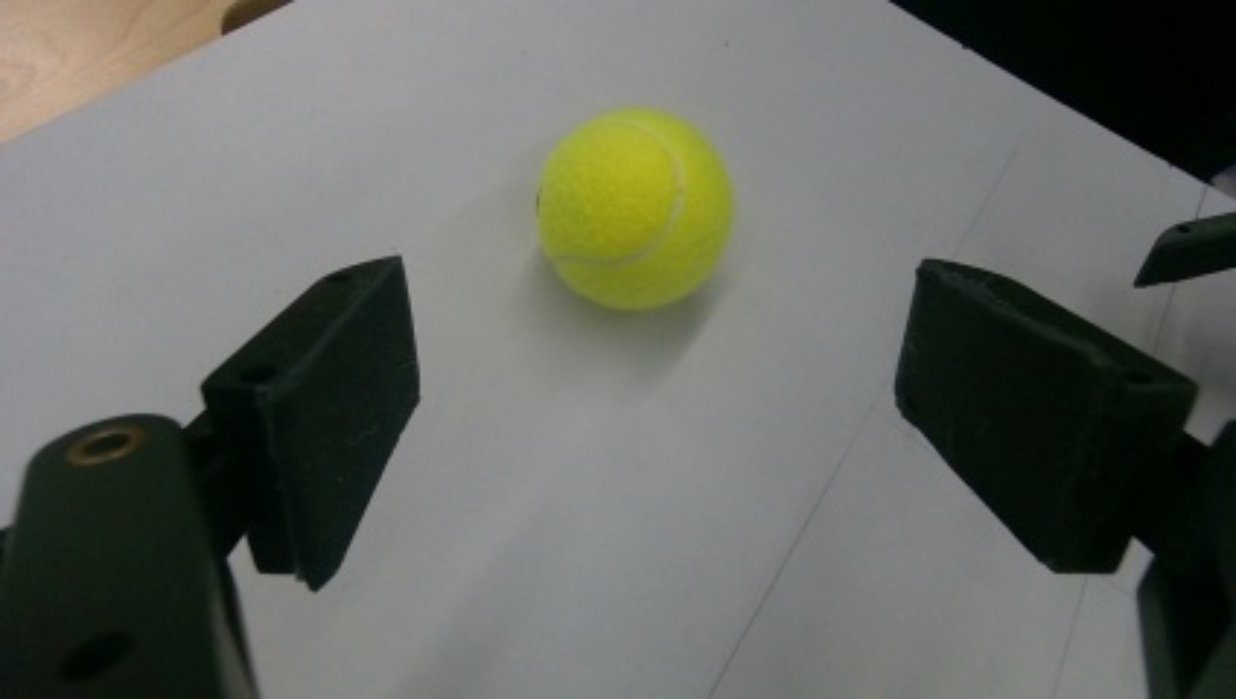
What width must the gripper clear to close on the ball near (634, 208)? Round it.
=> Maybe 6 centimeters.
